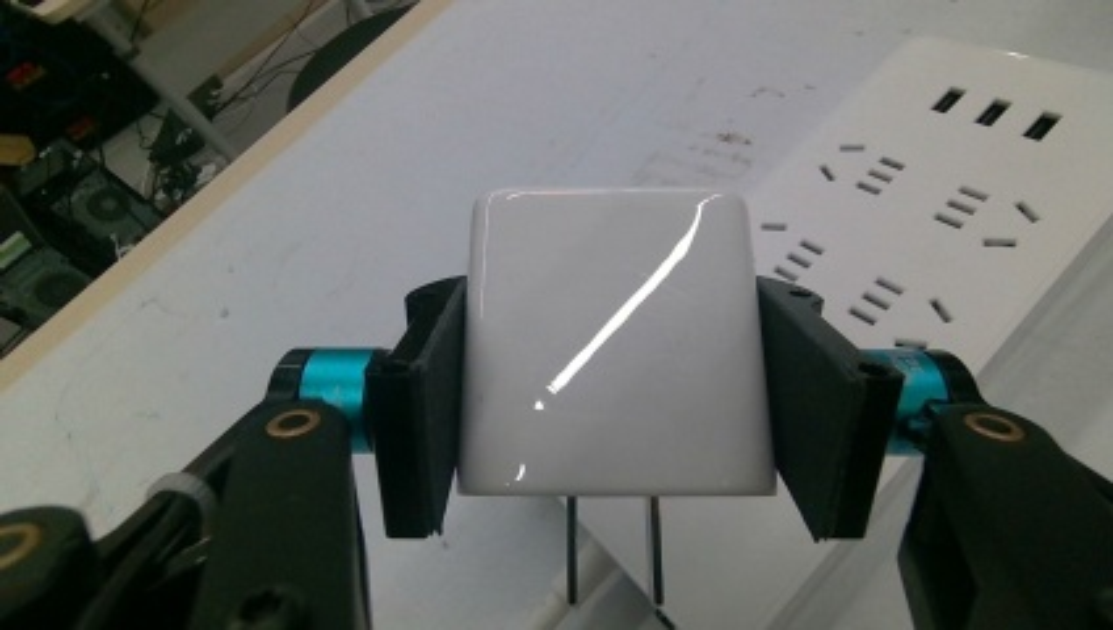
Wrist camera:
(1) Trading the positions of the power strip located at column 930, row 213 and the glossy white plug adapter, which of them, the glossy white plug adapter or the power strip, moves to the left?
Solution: The power strip.
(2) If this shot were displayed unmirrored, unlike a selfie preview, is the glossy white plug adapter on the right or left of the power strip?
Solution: Left.
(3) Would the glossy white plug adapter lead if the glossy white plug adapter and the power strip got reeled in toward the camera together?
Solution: Yes.
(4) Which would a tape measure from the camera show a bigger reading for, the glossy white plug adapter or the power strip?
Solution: The power strip.
